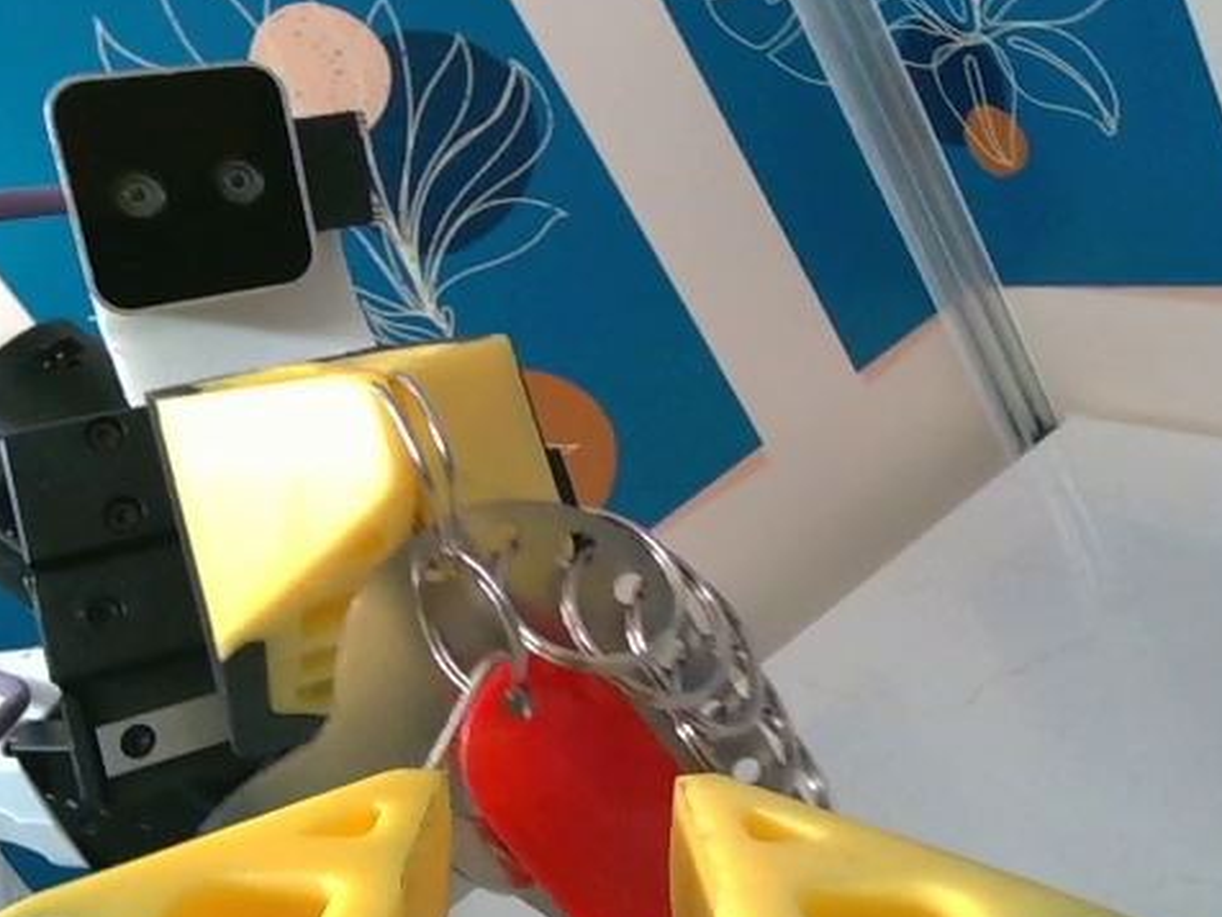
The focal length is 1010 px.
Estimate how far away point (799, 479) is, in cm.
88.5
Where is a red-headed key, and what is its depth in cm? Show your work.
Position in the image: (566, 771)
Endpoints: (540, 886), (678, 766)
Size in the image = sqrt((678 - 540)^2 + (886 - 766)^2) = 183 px
Actual size: about 2.0 cm
Depth = focal length * actual size / size in the image = 1010 * 2.0 / 183 = 11.0 cm
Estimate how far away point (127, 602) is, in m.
0.17
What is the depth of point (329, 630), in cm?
12.9
